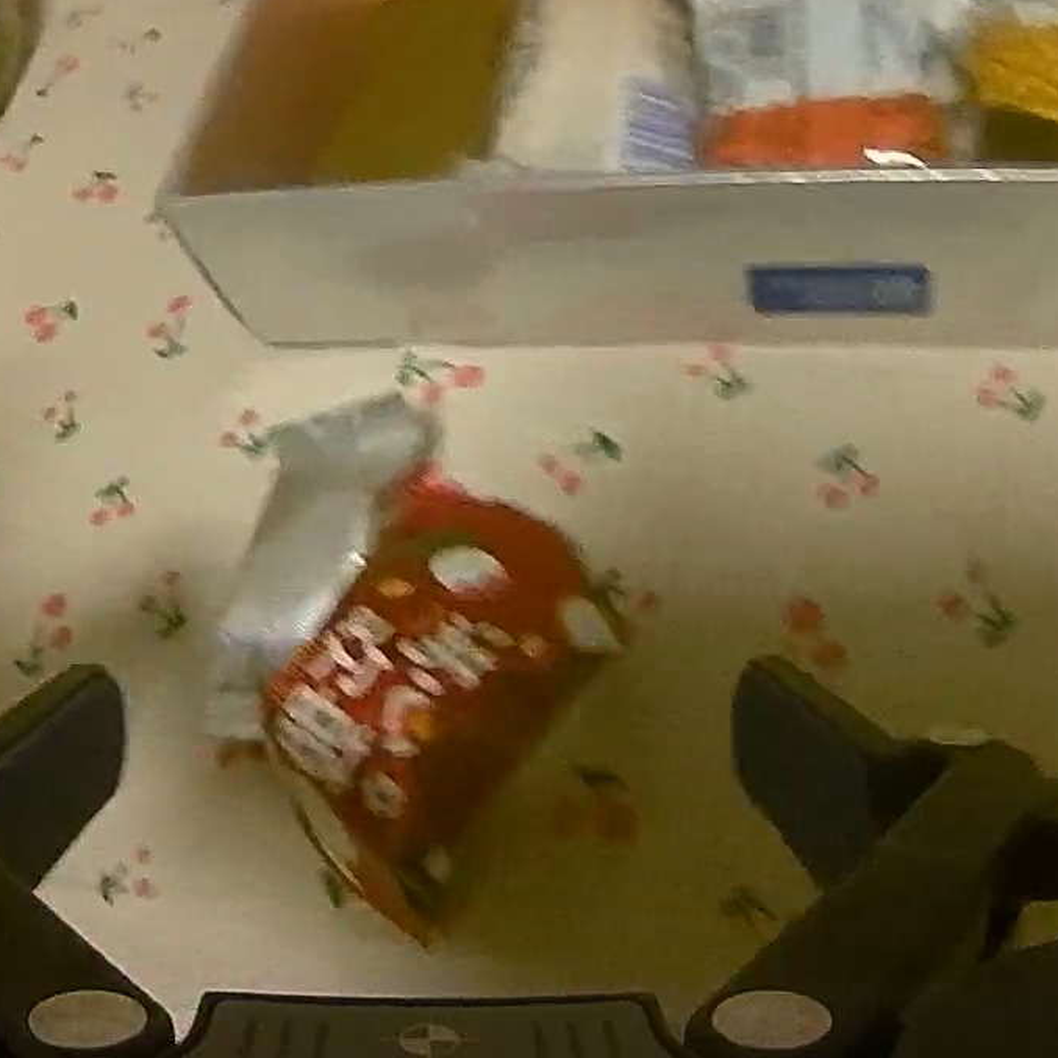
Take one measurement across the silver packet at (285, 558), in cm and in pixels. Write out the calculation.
Real size: about 6.6 cm
Edges: (203, 699), (382, 396)
Size in pixels = sqrt((382 - 203)^2 + (699 - 396)^2) = 352 px
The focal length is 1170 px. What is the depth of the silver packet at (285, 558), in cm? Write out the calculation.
Distance from the camera = focal length * real size / size in pixels = 1170 * 6.6 / 352 = 21.9 cm
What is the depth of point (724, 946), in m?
0.153
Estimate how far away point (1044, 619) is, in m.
0.163
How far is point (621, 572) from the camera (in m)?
0.193
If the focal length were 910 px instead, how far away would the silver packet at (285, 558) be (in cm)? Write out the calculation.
Distance from the camera = focal length * real size / size in pixels = 910 * 6.6 / 352 = 17.1 cm
